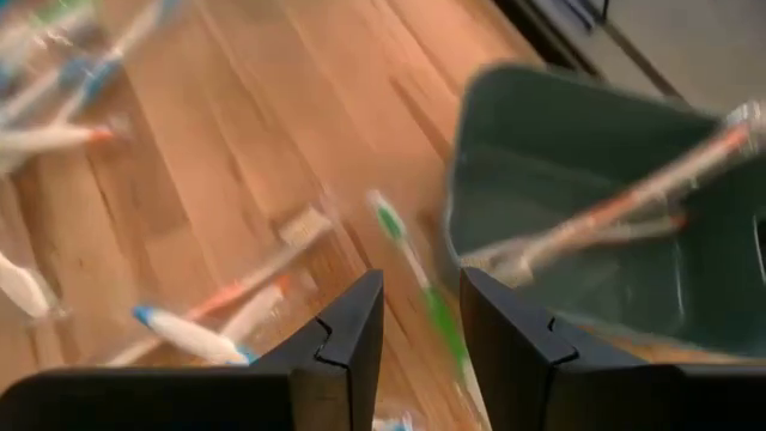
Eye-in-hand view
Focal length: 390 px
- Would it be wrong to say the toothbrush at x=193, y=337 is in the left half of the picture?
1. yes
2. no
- 2. no
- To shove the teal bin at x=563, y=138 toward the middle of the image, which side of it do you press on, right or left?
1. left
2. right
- 2. right
